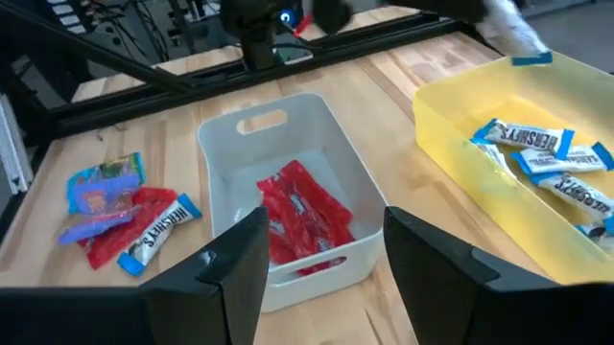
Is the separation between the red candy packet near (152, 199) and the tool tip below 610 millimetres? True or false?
true
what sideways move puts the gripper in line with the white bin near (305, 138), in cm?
left: 1.0 centimetres
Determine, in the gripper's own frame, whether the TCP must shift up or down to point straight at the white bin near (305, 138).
down
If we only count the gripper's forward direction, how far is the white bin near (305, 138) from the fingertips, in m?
0.272 metres
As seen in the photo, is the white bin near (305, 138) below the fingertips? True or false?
false
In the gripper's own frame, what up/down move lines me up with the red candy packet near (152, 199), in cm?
down: 10.7 centimetres
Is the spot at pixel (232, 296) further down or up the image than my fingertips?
down
